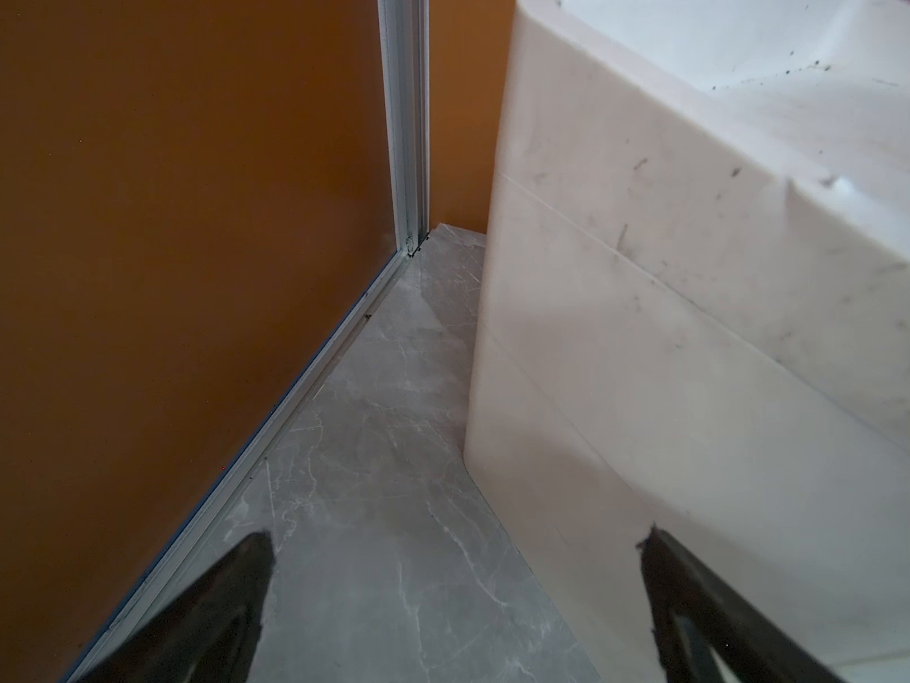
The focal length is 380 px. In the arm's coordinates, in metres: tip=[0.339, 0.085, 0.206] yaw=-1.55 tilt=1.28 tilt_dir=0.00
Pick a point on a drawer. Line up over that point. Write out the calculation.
Drawer: pixel (694, 355)
Spot straight below the gripper: (443, 674)
Error right in the picture ≈ 0.064 m
Error up in the picture ≈ 0.041 m
Picture right, in the arm's axes = (cos(yaw), sin(yaw)) = (cos(-1.55), sin(-1.55)) = (0.021, -1.000)
Picture up, in the arm's axes = (-sin(yaw), cos(yaw)) = (1.000, 0.021)
Move = error right × picture right + error up × picture up = 0.064 × (0.021, -1.000) + 0.041 × (1.000, 0.021) = (0.042, -0.063) m
Goal = tip + move = (0.339, 0.085) + (0.042, -0.063) = (0.381, 0.022) m
Length of the move = √(0.042² + (-0.063)²) = 0.076 m
Already lined up (within 0.02 m)? 0.076 ≥ 0.02, so no
